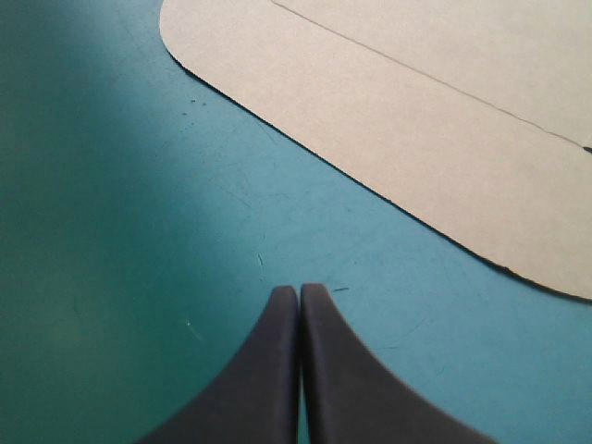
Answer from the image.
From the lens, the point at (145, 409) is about twenty-five centimetres away.
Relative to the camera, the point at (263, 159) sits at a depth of thirty-two centimetres.
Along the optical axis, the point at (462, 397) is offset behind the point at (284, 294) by twelve centimetres.
